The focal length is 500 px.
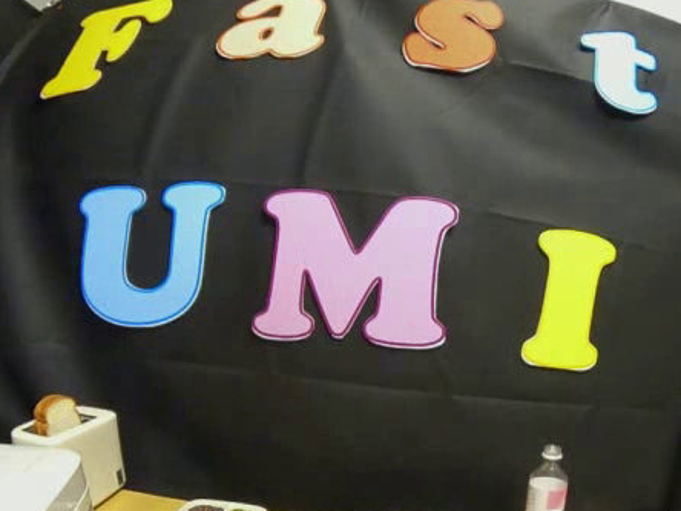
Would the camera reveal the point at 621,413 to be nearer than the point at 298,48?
Yes

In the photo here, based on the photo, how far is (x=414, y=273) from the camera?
36.22 inches

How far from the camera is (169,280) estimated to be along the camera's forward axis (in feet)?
3.058

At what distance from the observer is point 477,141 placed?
95.0 centimetres

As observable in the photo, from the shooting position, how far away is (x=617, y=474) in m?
0.828

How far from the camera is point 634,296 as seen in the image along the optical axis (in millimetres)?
885

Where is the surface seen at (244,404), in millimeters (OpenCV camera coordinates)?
(-199, 310, 910)

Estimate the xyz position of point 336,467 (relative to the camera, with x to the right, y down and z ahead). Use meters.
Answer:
(-0.026, 0.456, 0.877)

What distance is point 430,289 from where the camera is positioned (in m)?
0.913

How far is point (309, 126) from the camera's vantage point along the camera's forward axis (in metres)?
0.971

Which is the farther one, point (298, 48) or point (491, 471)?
point (298, 48)

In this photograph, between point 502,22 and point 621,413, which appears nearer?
point 621,413

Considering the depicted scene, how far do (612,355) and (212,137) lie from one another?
972mm

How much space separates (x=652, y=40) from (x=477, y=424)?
1173 mm

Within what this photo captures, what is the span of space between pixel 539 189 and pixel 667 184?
322mm

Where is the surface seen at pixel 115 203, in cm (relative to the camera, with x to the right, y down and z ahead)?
(-47.2, -14.8, 93.4)

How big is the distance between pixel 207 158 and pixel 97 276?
13.15 inches

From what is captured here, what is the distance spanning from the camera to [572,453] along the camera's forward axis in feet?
2.766

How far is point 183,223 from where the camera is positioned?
0.944m

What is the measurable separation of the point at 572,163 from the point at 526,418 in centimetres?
61.4

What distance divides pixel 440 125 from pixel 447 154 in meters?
0.075
